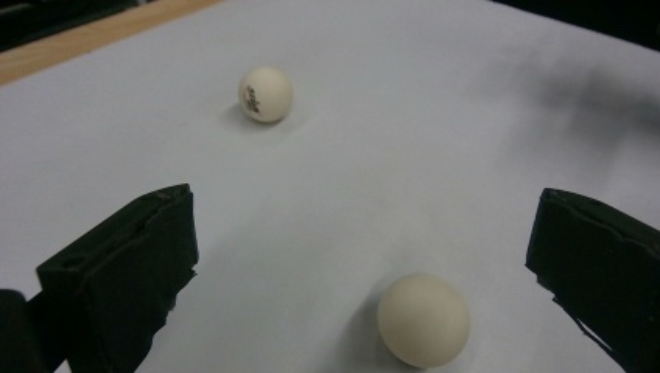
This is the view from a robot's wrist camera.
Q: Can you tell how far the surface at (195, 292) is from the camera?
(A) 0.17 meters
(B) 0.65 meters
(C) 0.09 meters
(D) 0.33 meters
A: (A) 0.17 meters
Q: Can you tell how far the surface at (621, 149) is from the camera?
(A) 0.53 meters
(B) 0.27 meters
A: (B) 0.27 meters
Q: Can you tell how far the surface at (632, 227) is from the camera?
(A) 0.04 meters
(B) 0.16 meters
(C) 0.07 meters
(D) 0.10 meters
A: (C) 0.07 meters
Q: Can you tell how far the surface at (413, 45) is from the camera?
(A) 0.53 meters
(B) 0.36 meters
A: (B) 0.36 meters
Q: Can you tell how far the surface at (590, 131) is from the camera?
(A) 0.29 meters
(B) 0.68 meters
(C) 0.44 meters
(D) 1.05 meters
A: (A) 0.29 meters
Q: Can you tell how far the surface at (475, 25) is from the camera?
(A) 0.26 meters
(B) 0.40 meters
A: (B) 0.40 meters
